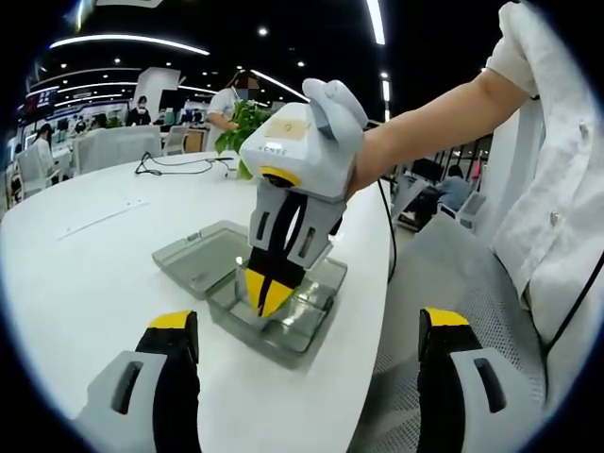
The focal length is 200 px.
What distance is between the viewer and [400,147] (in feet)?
0.604

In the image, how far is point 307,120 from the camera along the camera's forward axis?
107 mm

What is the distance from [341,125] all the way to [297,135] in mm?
25

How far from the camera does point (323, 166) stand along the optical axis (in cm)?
11.2

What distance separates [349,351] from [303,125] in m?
0.231

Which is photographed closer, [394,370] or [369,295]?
[394,370]

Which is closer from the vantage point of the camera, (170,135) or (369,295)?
(369,295)

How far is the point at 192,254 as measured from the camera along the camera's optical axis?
9.87 inches

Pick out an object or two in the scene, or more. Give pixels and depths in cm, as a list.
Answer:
- box (302,329): 21.5 cm

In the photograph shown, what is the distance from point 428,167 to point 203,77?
230.10 inches

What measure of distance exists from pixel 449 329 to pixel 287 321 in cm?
19.0

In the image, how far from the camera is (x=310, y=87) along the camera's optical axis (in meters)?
0.105

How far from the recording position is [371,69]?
2.983 m

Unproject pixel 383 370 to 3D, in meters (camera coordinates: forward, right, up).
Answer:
(0.185, 0.097, -0.181)

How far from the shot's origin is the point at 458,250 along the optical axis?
249 millimetres

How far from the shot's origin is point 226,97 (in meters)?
1.218

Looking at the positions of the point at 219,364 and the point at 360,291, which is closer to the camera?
the point at 219,364

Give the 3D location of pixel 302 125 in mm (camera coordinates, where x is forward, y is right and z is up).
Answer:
(106, -2, 58)
